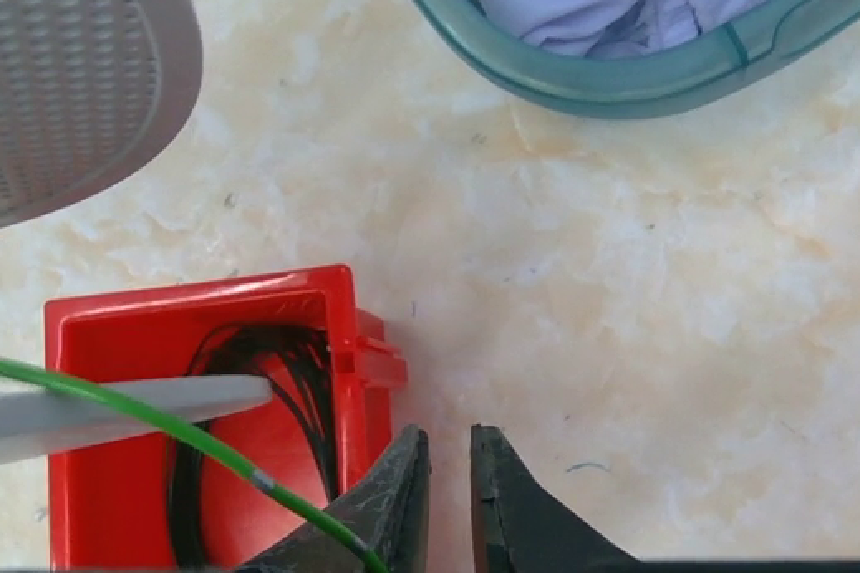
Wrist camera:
required lateral move for the glossy red bin at x=126, y=335 = Left
distance, fingertips to the teal tub at x=658, y=85 = 15.1 cm
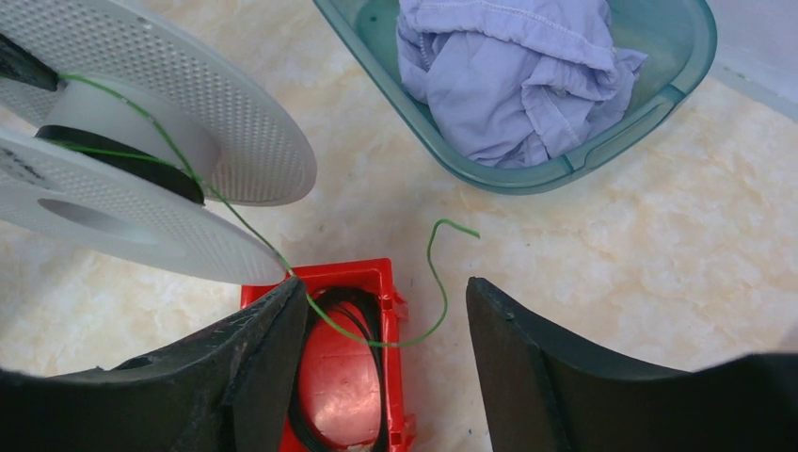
required lateral move for the white perforated spool at x=101, y=38 = Left
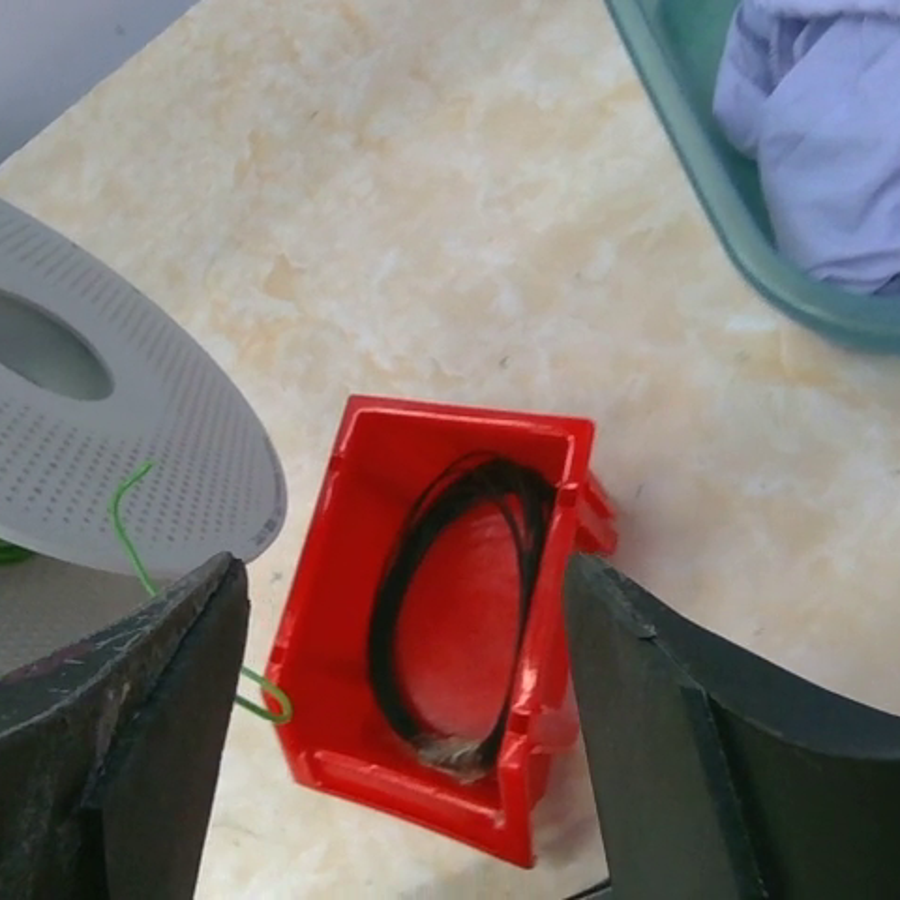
required lateral move for the white perforated spool at x=12, y=454 = Left
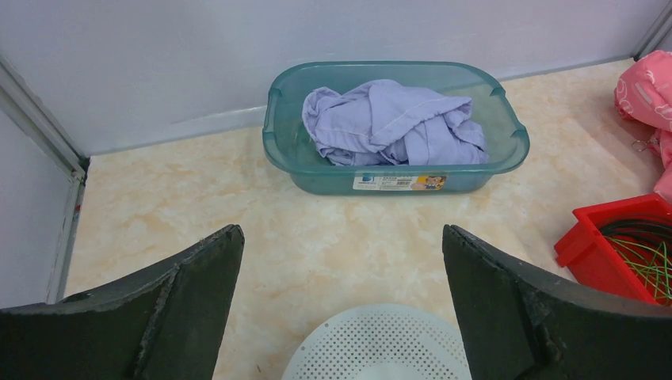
required lateral move for the lavender cloth at x=386, y=124 = Right
